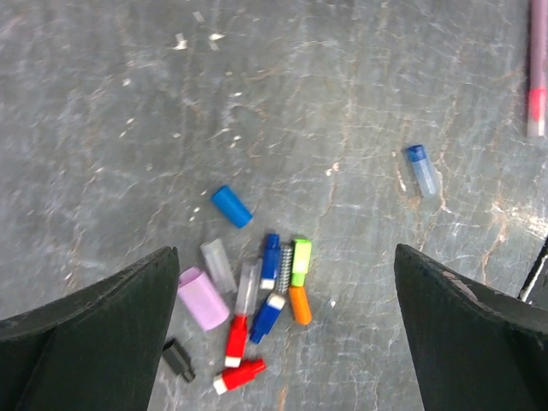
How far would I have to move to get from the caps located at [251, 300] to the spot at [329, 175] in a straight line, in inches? Around 4.5 inches, point to point.
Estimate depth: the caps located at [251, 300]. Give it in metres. About 0.283 metres.
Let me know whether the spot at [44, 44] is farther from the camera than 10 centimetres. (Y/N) Y.
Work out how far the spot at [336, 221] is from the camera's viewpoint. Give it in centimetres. I'd estimate 29.2 centimetres.
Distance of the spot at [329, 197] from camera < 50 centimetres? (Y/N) Y.
